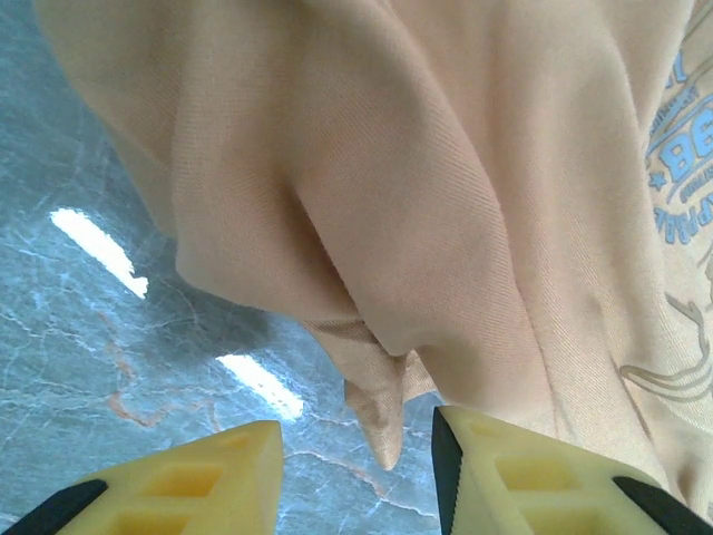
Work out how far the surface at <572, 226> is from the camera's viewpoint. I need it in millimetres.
It's roughly 103 millimetres from the lens.

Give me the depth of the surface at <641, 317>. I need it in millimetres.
115 millimetres.

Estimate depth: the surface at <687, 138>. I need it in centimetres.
It's 11.4 centimetres away.

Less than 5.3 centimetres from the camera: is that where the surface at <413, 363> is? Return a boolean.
false

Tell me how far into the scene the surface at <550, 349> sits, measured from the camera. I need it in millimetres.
About 110 millimetres.

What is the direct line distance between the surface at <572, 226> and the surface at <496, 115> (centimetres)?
Around 3.3 centimetres, point to point.

